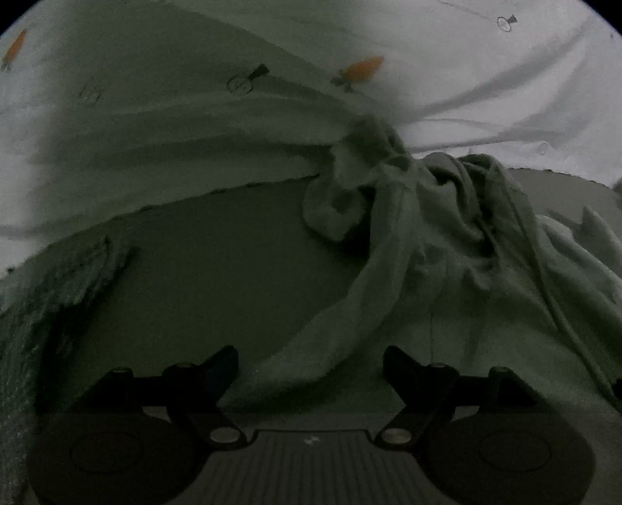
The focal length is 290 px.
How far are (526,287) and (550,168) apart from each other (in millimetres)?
482

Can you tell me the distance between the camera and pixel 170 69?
0.747ft

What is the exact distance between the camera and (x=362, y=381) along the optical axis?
0.15 metres

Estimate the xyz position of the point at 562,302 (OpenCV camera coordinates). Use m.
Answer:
(0.187, 0.014, 0.157)

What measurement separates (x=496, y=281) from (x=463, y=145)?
315mm

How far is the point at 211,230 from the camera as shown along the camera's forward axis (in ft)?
0.92

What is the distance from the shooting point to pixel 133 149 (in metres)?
0.28

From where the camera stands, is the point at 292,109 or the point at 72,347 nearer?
the point at 72,347

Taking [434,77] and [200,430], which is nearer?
[200,430]

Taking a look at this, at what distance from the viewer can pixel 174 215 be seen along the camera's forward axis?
313mm

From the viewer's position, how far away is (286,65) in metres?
0.26

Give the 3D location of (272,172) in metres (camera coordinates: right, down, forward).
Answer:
(-0.049, -0.139, 0.345)

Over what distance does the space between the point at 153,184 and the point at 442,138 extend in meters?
0.41

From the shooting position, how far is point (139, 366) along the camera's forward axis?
0.17 meters

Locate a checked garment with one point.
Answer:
[35,310]

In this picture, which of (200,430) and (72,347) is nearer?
(200,430)

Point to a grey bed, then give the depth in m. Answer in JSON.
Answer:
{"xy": [217, 263], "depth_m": 0.243}

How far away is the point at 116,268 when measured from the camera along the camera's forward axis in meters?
0.25
